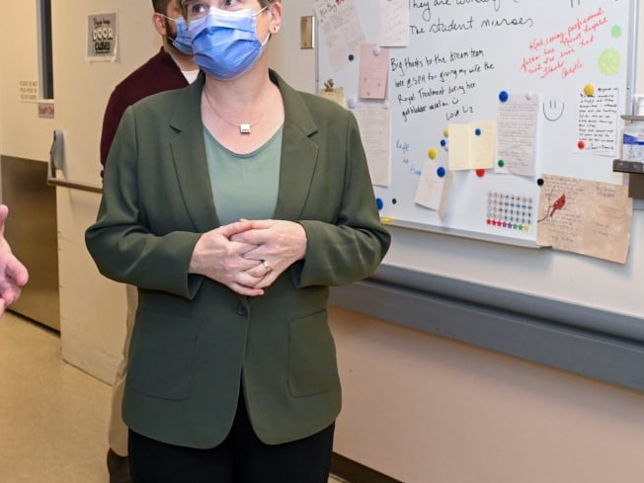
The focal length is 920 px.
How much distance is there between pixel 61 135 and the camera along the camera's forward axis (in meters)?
4.08

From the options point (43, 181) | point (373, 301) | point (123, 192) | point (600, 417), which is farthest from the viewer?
point (43, 181)

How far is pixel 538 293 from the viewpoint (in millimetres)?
2519

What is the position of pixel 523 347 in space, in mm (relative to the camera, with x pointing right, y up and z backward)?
(535, -281, -2516)

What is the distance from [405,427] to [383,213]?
2.23ft

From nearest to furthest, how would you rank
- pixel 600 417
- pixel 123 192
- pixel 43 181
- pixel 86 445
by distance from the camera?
pixel 123 192 → pixel 600 417 → pixel 86 445 → pixel 43 181

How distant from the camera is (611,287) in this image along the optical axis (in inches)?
92.5

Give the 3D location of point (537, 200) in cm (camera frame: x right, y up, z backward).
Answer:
(57, 11, -248)

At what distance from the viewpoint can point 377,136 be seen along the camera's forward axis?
2.87m

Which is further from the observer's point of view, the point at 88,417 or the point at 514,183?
the point at 88,417

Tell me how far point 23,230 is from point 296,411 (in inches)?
145

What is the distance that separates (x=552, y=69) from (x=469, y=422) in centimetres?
106

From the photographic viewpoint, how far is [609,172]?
7.57ft

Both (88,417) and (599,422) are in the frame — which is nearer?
(599,422)

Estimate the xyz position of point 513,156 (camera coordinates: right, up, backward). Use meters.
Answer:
(0.52, 0.23, -2.52)

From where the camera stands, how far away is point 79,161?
3987mm

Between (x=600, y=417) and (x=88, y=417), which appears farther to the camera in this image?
(x=88, y=417)

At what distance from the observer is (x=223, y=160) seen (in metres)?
1.71

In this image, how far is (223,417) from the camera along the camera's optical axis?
1.61 metres

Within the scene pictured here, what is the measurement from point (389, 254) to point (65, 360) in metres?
2.15

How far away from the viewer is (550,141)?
2.44m

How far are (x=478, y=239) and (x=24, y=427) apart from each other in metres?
2.03

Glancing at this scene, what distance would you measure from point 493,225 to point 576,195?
0.91 ft
